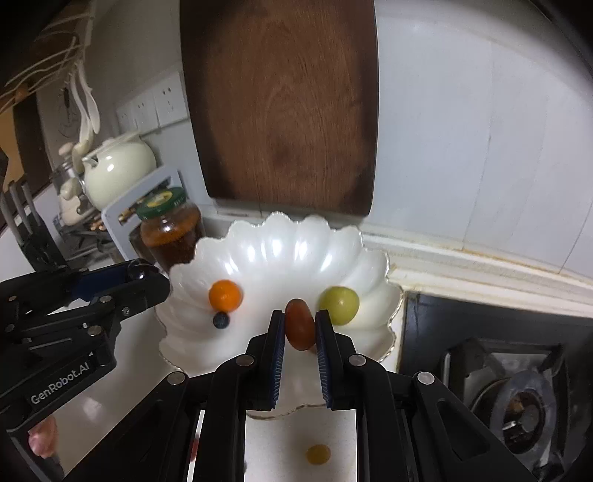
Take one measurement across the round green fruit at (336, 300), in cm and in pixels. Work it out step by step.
Actual size ≈ 4.5 cm
Edge pixels: (326, 289), (353, 318)
Apparent size = √((353 − 326)² + (318 − 289)²) = 40 px
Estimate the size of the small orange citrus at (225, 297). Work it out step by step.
Actual size ≈ 4.4 cm
Edge pixels: (225, 279), (225, 313)
Apparent size = 313 − 279 = 34 px
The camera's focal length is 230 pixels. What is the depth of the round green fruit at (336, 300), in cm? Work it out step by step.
Distance = focal length × actual size ÷ apparent size = 230 × 4.5 ÷ 40 = 25.9 cm
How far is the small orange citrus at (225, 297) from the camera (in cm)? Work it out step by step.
Distance = focal length × actual size ÷ apparent size = 230 × 4.4 ÷ 34 = 29.8 cm
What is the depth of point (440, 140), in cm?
21.0
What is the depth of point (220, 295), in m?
0.28
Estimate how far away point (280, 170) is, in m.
0.29
